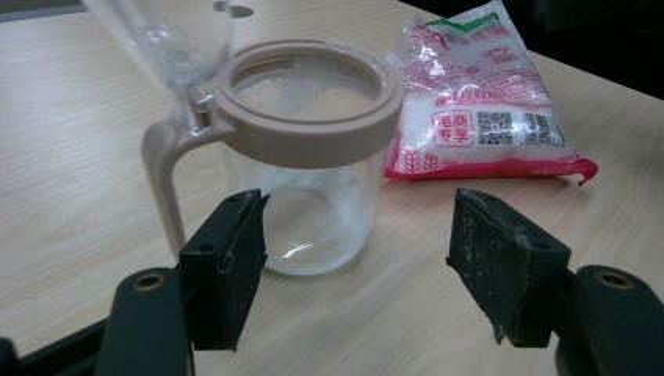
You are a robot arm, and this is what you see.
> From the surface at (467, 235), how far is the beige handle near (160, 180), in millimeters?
about 97 mm
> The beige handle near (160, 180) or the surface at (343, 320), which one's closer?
the beige handle near (160, 180)
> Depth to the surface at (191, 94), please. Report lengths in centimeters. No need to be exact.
about 10 cm
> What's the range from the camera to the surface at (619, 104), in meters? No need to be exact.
about 0.35 m
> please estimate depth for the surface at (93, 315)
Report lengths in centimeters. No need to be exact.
about 15 cm
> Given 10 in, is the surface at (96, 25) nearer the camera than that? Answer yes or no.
no
